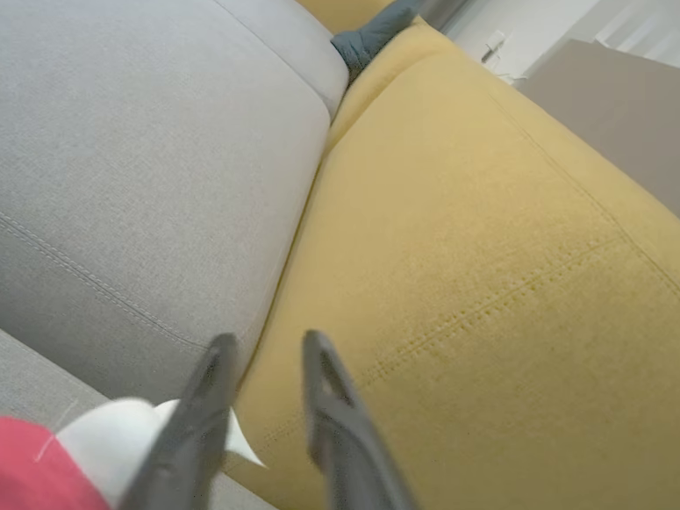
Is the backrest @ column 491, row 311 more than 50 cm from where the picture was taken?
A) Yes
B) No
B
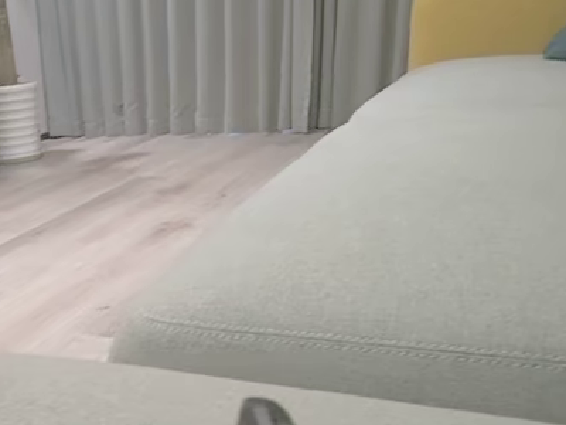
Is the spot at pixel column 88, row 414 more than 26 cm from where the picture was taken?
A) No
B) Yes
B
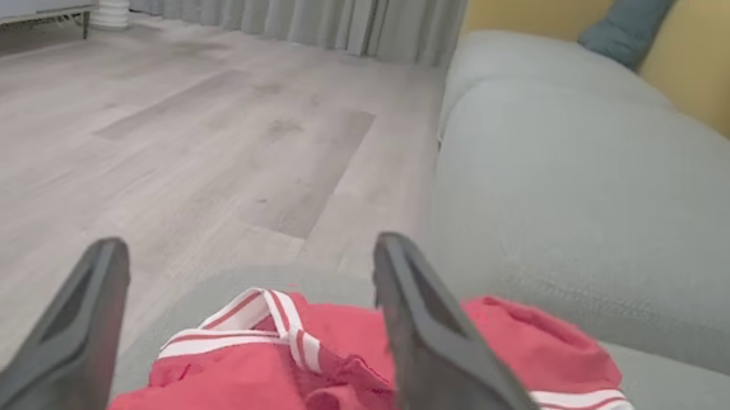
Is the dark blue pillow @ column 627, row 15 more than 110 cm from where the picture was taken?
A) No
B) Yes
B
